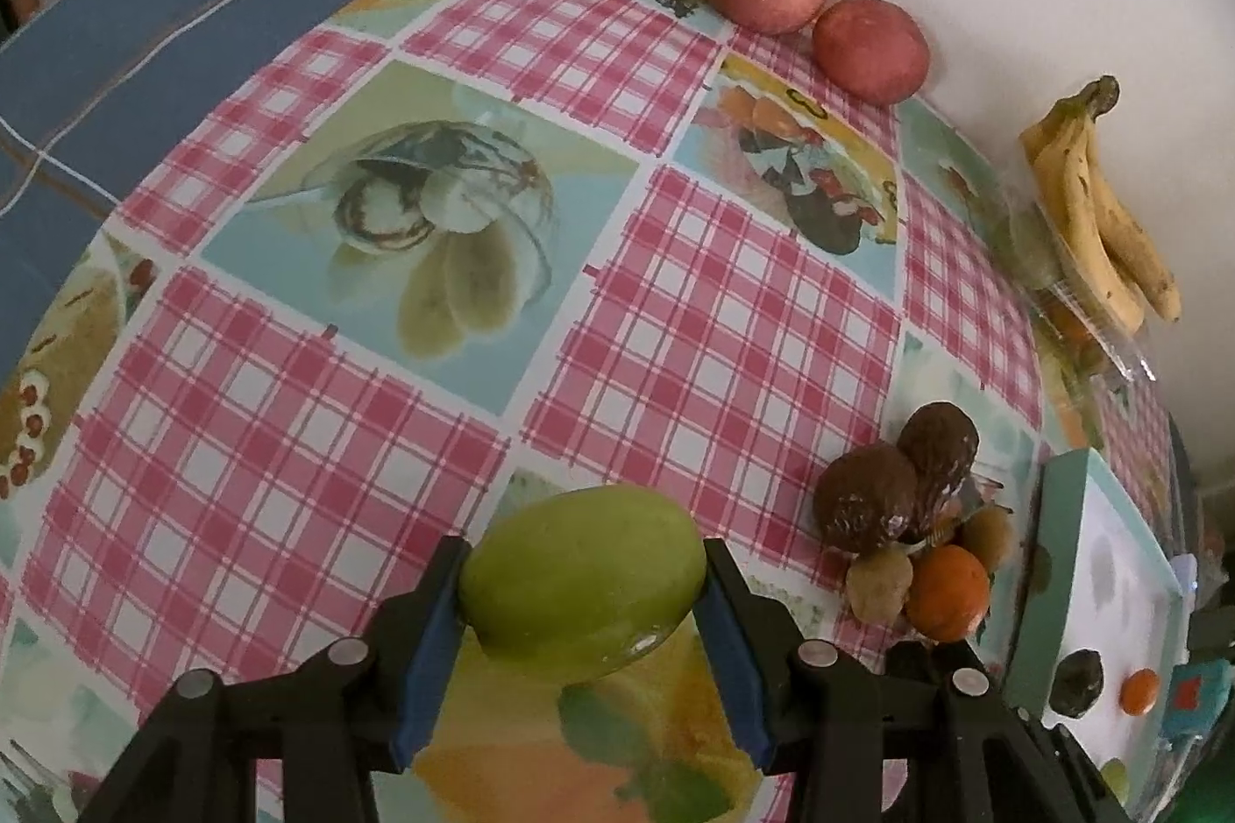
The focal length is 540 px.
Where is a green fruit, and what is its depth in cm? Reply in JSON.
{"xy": [583, 579], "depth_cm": 9.1}
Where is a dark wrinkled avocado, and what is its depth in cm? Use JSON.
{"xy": [865, 493], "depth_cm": 14.5}
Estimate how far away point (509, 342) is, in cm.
15.5
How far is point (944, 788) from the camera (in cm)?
4.5
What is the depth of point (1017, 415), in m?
0.21
